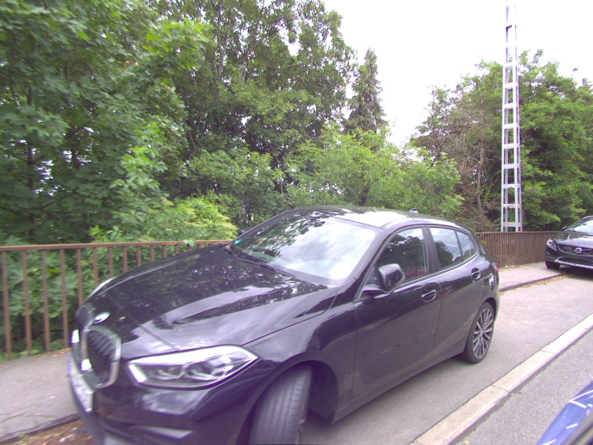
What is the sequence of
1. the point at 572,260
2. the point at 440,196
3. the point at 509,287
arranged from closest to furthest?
1. the point at 509,287
2. the point at 572,260
3. the point at 440,196

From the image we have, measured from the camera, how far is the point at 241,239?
3468 mm

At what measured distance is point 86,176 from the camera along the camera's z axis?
5.19 metres

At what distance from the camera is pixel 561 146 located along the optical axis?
16476 mm

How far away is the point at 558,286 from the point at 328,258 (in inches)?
256

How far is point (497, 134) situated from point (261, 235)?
1651cm

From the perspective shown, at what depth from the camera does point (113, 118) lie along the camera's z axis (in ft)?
16.8

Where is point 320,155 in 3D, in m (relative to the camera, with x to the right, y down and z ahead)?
(0.65, -1.74, 9.98)

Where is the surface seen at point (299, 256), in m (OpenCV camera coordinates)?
(0.03, 0.36, 4.11)

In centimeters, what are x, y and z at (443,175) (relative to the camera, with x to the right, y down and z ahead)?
(475, -146, 1203)

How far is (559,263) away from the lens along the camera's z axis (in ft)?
34.2

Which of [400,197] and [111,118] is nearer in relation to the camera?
[111,118]

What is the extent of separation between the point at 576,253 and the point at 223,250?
9.92 metres

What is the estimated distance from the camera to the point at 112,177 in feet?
15.4

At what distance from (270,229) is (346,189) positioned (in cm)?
792

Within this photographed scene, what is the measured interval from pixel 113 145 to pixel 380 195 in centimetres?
688

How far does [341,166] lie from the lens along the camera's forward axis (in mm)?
10895

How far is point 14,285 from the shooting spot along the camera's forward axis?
150 inches

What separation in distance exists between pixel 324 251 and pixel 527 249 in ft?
31.9

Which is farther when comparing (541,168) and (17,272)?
(541,168)

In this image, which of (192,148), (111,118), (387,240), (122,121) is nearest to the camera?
(387,240)

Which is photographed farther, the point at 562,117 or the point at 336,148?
the point at 562,117

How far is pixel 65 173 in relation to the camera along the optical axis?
565cm
